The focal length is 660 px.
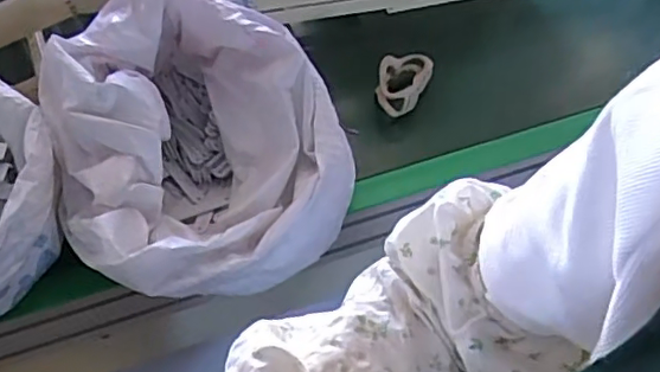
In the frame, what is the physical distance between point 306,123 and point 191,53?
21.1 cm

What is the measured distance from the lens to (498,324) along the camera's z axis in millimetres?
352

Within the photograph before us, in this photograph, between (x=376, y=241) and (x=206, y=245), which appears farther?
(x=376, y=241)

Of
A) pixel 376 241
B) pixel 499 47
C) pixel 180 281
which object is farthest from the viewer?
pixel 499 47

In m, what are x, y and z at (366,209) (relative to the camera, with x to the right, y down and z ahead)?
(0.039, 0.026, 0.769)

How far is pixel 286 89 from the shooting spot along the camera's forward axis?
731 mm

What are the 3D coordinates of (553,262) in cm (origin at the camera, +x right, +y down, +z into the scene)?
(8.9, 3.1, 28.5)

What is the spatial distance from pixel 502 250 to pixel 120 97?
0.467 m

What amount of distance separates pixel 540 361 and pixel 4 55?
839 millimetres

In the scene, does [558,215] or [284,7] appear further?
[284,7]

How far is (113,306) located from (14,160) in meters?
0.190

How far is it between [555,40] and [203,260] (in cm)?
66.4

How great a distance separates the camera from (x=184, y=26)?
2.591 feet

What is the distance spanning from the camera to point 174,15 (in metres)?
0.785

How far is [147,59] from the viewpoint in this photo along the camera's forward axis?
0.765 meters

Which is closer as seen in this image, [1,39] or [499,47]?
[1,39]

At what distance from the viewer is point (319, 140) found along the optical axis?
0.703 meters

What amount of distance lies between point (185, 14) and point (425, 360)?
54.7 cm

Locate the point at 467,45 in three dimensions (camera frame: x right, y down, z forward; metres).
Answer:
(0.191, -0.199, 0.975)

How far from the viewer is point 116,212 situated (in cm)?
61.5

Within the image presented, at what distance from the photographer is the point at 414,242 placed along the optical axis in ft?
1.240

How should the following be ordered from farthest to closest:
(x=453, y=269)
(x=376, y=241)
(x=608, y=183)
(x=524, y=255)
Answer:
(x=376, y=241) → (x=453, y=269) → (x=524, y=255) → (x=608, y=183)

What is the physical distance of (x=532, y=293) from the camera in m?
0.304
